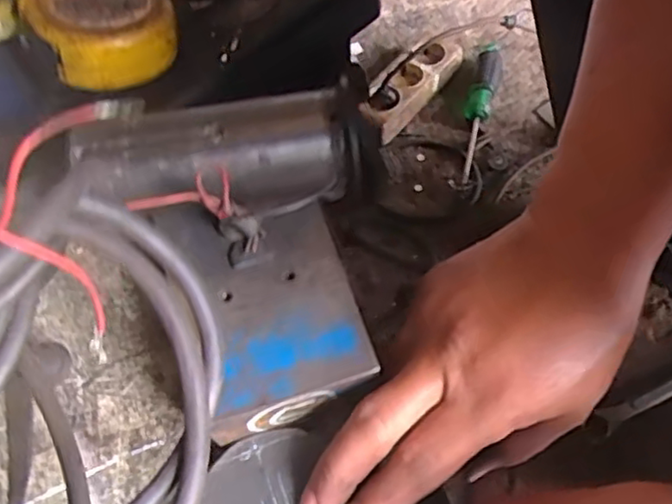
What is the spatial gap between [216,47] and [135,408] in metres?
0.207

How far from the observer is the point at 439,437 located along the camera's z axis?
269 millimetres

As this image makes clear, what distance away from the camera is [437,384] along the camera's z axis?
27.6 centimetres

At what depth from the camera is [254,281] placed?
1.014 feet

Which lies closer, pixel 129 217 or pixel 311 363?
pixel 129 217

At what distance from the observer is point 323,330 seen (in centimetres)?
29.7

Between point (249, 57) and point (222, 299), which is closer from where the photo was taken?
point (222, 299)

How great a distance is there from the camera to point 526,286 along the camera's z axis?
0.276m

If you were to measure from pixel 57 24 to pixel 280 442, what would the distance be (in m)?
0.235

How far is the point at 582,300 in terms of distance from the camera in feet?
0.908

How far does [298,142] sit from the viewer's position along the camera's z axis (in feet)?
0.993

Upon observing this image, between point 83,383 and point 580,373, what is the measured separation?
0.795 ft

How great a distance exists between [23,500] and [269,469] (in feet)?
0.397

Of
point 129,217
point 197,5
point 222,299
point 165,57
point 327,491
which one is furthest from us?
point 197,5

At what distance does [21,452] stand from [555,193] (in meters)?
0.285

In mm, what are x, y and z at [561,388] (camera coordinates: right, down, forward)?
(92, 56, 269)

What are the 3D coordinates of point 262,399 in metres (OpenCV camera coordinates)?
(-0.032, 0.063, 0.283)

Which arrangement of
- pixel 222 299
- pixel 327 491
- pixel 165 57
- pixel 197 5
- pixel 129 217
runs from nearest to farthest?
pixel 129 217 < pixel 327 491 < pixel 222 299 < pixel 165 57 < pixel 197 5

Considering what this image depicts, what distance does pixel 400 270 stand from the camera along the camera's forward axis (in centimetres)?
69.1

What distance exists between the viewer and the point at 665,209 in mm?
289

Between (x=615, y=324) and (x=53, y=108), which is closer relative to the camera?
(x=615, y=324)

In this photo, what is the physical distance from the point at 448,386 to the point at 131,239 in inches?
5.49

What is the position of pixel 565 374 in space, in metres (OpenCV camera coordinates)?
(0.094, 0.050, 0.270)
